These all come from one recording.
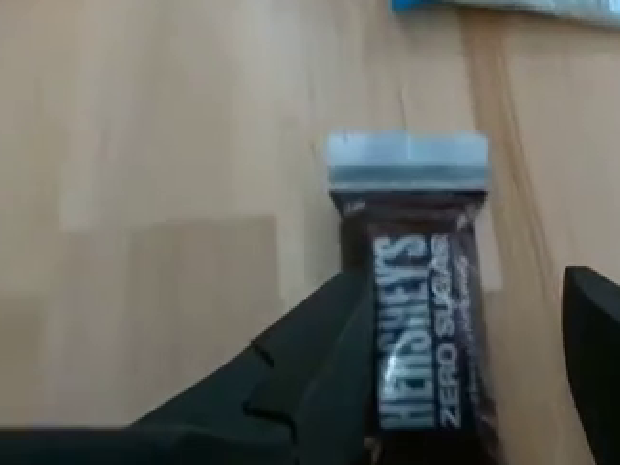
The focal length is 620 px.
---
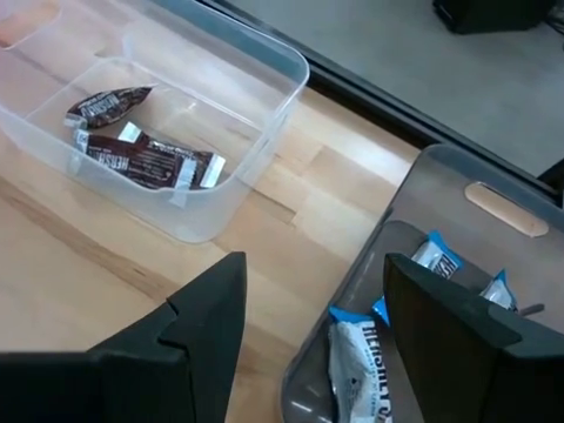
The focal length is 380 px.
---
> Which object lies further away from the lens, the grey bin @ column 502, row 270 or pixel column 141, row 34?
pixel column 141, row 34
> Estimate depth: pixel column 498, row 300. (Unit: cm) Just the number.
25.7
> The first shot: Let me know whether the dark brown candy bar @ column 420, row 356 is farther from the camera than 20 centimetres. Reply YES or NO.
NO.
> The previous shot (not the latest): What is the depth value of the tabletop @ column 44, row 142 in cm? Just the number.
14.0
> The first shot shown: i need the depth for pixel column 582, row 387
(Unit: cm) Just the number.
9.0
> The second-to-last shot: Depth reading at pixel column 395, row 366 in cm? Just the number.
10.7
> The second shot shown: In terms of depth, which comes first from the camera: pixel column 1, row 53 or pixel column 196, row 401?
pixel column 196, row 401
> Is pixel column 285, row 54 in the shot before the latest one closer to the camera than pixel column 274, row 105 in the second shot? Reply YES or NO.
YES.
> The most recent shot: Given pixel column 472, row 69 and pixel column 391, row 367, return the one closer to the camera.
pixel column 391, row 367
